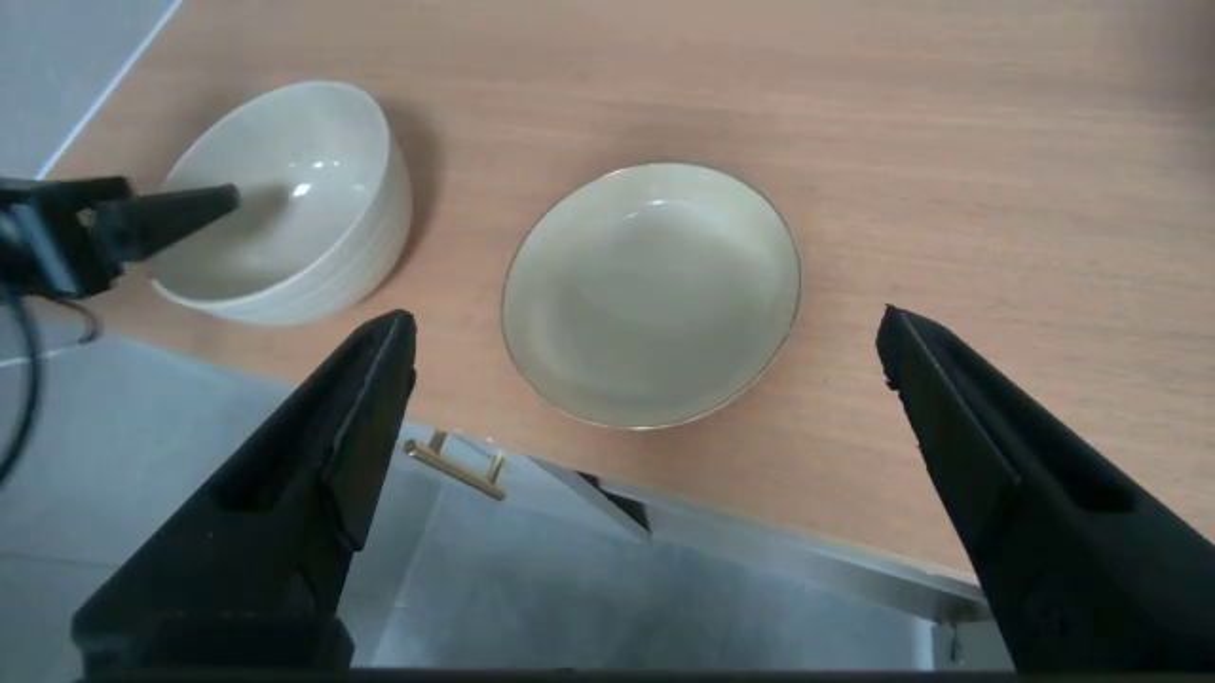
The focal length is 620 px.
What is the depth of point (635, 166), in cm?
32.5
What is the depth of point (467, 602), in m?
1.035
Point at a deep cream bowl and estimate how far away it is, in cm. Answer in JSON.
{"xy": [285, 190], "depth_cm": 38.2}
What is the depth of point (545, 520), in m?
1.038
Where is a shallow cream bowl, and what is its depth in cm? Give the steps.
Position in the image: (652, 287)
Opposite edges: (504, 296), (800, 296)
Apparent size = 800 − 504 = 296 px
Physical size ≈ 14.3 cm
Depth = focal length × physical size / apparent size = 620 × 14.3 / 296 = 30.0 cm
